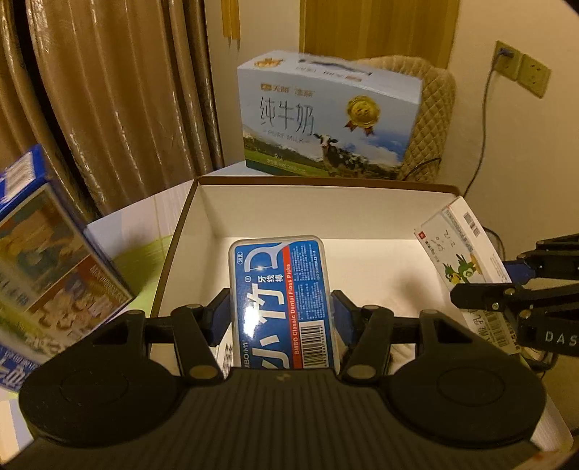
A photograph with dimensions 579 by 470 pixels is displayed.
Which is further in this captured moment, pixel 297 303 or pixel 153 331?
pixel 297 303

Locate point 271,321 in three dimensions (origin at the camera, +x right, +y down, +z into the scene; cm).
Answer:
(-0.6, 4.0, 12.8)

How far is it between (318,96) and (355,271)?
0.247 metres

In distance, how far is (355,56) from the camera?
0.437m

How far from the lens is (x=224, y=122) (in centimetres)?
113.9

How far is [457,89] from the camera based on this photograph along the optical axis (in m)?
0.562

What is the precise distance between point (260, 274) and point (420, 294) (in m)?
0.291

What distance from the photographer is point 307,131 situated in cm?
38.3

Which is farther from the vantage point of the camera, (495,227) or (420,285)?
(495,227)

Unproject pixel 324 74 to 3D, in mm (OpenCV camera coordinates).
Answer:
(53, -223, 317)

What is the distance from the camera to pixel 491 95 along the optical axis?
18.79 inches

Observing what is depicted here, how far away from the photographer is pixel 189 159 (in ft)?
4.341

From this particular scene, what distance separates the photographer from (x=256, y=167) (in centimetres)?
48.7

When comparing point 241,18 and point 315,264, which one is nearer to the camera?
point 315,264

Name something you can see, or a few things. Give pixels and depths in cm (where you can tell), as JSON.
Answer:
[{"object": "blue floss pick case", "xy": [280, 300], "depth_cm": 13.2}, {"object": "open brown cardboard box", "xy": [325, 202], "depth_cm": 33.4}, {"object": "blue milk carton case", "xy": [329, 115], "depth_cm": 34.8}, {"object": "blue picture box", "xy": [47, 260]}]

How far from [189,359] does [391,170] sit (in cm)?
37.5

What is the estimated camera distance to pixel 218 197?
32.8 centimetres

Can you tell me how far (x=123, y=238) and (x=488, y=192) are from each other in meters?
0.899
